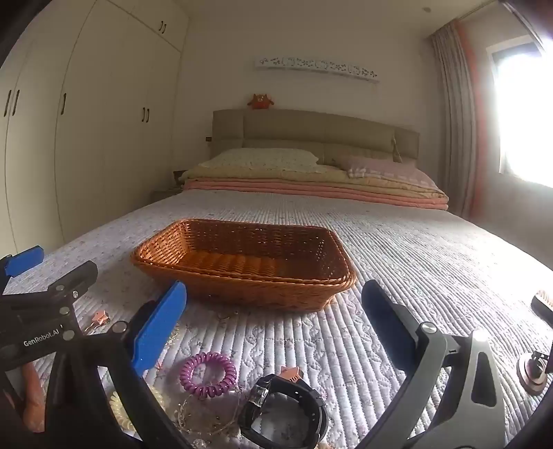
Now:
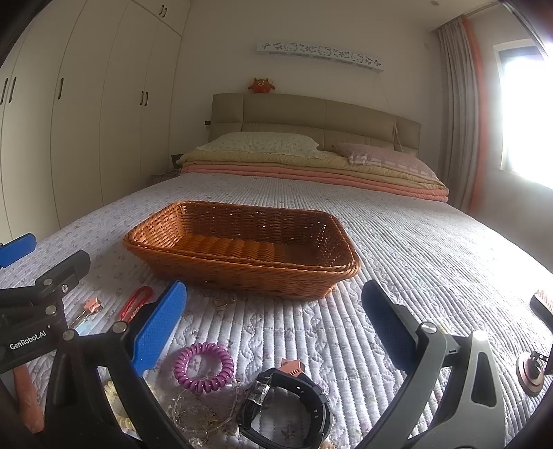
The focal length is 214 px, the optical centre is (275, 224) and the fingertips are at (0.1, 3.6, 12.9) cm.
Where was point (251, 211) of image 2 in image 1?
[252, 228]
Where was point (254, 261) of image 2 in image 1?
[255, 276]
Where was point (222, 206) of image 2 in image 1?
[224, 223]
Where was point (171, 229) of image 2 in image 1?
[176, 246]
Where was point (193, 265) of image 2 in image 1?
[197, 280]
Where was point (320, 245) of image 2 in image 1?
[319, 260]
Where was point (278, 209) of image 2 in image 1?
[278, 226]
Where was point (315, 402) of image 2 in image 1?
[312, 406]
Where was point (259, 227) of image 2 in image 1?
[259, 243]
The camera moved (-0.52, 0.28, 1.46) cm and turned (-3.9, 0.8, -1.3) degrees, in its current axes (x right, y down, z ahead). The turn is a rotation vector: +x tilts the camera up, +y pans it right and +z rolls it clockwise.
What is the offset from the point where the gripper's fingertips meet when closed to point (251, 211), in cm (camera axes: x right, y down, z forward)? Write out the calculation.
Match in image 1: (252, 228)
Lens distortion: small
Without the rotation = (252, 228) rotated by (3.9, -0.8, 1.3) degrees = (249, 213)
Shift in x = 249 − 251 = -2 px, too small to triangulate
Depth by eye ≈ 36.4 cm
Right of the camera = (x − centre x) × depth ÷ focal length = (251 − 275) × 36.4 ÷ 214 = -4.1 cm
Down from the camera = (y − centre y) × depth ÷ focal length = (211 − 224) × 36.4 ÷ 214 = -2.2 cm
Offset = (right, down, depth) − fingertips = (-4.1, -2.2, 36.4) − (0.1, 3.6, 12.9) = (-4.2, -5.8, 23.5) cm
Between the fingers? no
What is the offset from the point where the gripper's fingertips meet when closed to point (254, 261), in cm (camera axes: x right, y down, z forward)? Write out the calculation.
Match in image 1: (255, 276)
Lens distortion: small
Without the rotation = (255, 276) rotated by (3.9, -0.8, 1.3) degrees = (251, 260)
Shift in x = 251 − 254 = -3 px, too small to triangulate
Depth by eye ≈ 20.4 cm
Right of the camera = (x − centre x) × depth ÷ focal length = (254 − 275) × 20.4 ÷ 214 = -2.0 cm
Down from the camera = (y − centre y) × depth ÷ focal length = (261 − 224) × 20.4 ÷ 214 = 3.5 cm
Offset = (right, down, depth) − fingertips = (-2.0, 3.5, 20.4) − (0.1, 3.6, 12.9) = (-2.1, -0.1, 7.5) cm
Between the fingers? no
